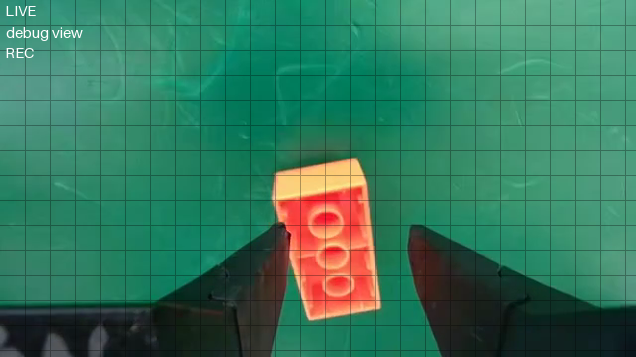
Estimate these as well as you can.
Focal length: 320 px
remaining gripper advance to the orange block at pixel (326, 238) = 0.7 cm.
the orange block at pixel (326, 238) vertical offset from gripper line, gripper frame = 0.4 cm down.
